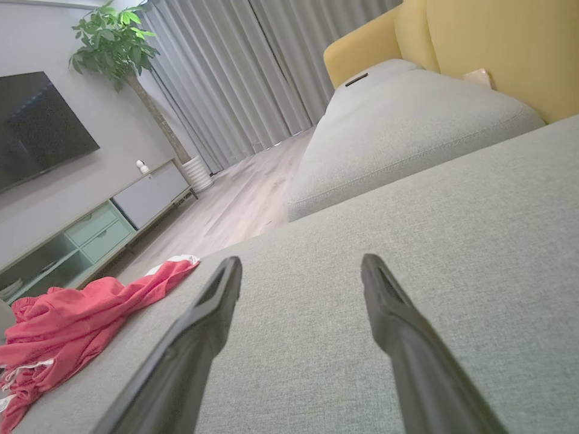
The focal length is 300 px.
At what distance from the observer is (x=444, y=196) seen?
327 mm

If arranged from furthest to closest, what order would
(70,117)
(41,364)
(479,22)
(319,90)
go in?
(319,90) > (70,117) > (479,22) > (41,364)

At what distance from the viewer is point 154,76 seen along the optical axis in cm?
395.6

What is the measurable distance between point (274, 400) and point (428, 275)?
0.155 m

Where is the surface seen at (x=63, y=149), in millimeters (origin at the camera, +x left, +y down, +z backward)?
(1859, -556, -2486)

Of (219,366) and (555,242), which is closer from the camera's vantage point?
(555,242)

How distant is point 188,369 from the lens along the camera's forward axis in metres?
0.067

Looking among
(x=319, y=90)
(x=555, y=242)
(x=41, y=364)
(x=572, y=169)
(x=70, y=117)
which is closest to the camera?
(x=555, y=242)

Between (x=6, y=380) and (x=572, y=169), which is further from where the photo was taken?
(x=6, y=380)

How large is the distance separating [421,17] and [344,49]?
1350 mm

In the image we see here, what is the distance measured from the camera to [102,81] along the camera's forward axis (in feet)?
10.480

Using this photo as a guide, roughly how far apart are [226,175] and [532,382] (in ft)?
12.842

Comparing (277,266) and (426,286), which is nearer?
(426,286)

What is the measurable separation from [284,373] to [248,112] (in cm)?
408.1

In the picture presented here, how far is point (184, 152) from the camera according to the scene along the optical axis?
3641 mm

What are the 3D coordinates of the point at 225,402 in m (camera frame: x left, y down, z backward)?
(0.052, 0.151, -0.230)

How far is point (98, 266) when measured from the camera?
82.86 inches

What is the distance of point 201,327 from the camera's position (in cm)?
7.7

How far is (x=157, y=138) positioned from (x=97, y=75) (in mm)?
827

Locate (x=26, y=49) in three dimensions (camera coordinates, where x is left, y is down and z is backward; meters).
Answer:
(2.199, -1.401, -2.527)

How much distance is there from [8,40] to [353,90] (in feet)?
9.192

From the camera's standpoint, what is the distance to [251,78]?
3.784 meters

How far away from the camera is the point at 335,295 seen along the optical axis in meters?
0.269
